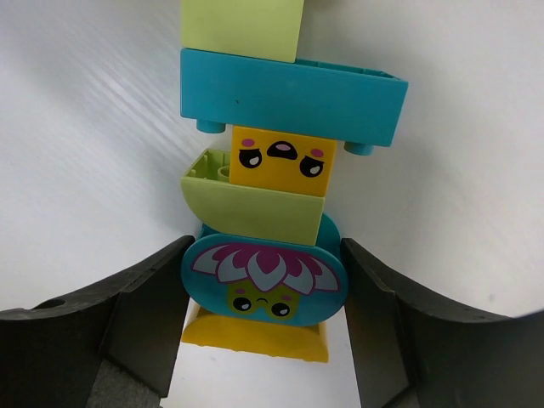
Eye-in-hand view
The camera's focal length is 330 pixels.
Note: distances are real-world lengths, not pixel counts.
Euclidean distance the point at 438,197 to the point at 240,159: 89 millimeters
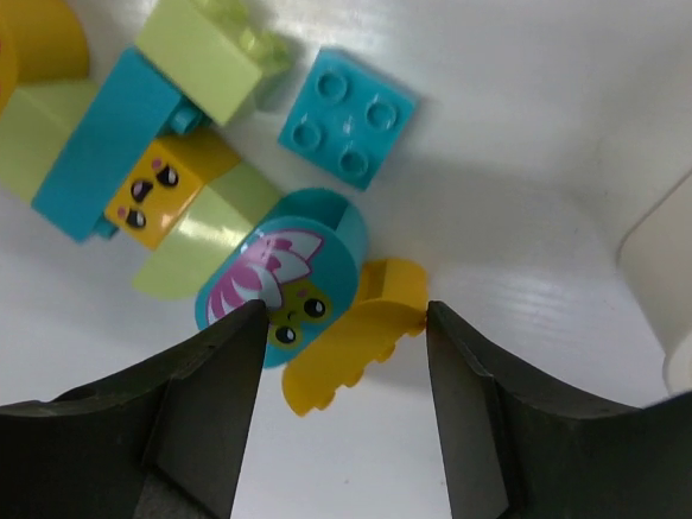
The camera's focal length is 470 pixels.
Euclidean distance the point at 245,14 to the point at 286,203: 57 millimeters
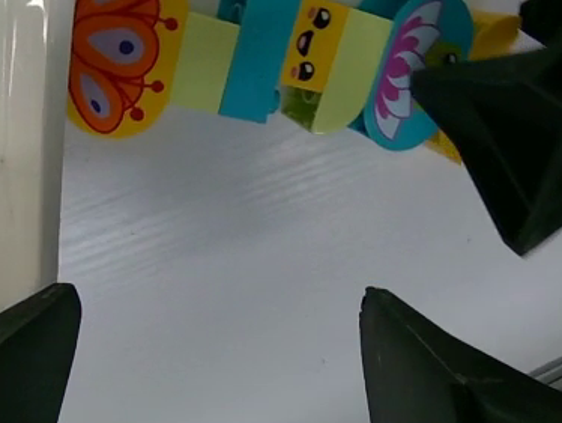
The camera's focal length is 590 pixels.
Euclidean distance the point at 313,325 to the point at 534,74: 183 millimeters
